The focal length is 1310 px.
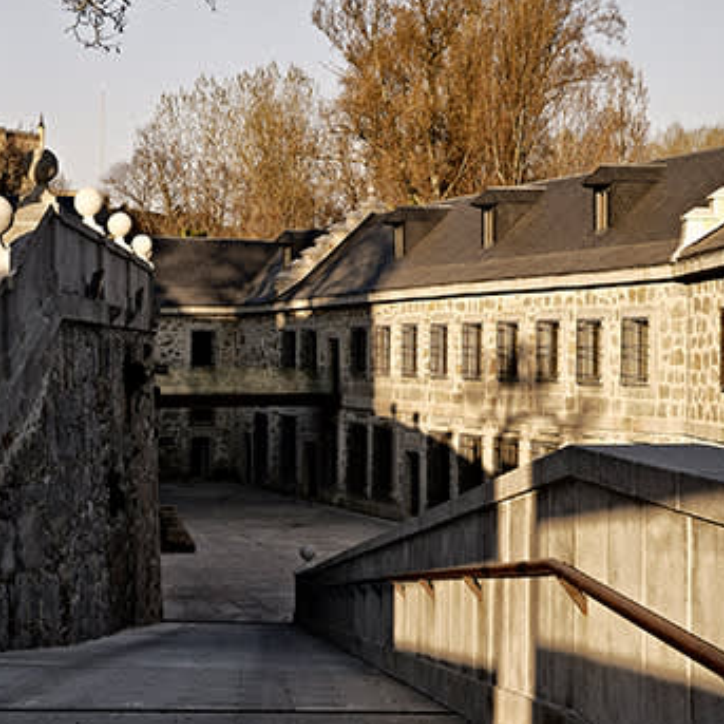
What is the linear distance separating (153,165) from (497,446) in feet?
110

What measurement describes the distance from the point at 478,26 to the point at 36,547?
3387 cm

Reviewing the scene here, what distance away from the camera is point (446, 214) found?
38481 millimetres

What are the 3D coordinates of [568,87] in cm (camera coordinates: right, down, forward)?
(713, -946, 4481)

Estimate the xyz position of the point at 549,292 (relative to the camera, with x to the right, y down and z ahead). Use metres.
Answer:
(4.35, -1.61, 30.13)

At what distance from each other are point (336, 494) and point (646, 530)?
36723 millimetres

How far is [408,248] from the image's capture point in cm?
3857

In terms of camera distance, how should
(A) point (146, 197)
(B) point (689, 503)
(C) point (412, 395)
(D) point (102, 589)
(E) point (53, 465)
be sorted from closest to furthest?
(B) point (689, 503) → (E) point (53, 465) → (D) point (102, 589) → (C) point (412, 395) → (A) point (146, 197)

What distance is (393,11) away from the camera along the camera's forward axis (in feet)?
146

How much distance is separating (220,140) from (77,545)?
45.4 m

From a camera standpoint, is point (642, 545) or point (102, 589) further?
point (102, 589)

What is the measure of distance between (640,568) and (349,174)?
44538 mm

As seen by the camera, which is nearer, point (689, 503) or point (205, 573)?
point (689, 503)

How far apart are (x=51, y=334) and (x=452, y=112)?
107 ft

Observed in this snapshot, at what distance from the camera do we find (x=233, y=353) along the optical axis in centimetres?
4747

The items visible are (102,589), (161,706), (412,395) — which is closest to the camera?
(161,706)

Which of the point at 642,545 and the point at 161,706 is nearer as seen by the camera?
the point at 642,545

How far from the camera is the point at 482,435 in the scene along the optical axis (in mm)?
32709

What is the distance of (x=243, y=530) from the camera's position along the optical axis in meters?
35.1

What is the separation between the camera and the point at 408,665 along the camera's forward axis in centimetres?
950

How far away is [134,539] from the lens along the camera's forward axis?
19.6 meters

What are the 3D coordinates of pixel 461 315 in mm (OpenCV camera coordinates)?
(2591, -1214, 34038)

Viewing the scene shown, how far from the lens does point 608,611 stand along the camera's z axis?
474 centimetres
